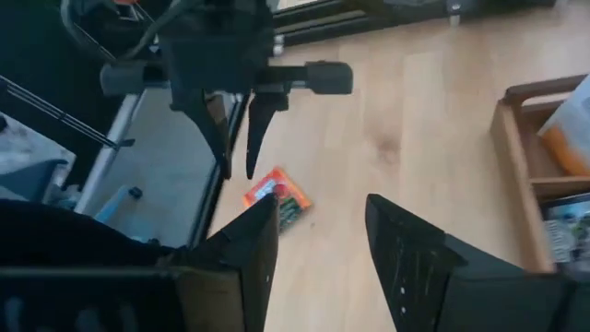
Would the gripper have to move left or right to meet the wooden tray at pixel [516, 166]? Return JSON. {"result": "right"}
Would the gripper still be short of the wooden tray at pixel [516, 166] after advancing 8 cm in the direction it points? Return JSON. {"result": true}
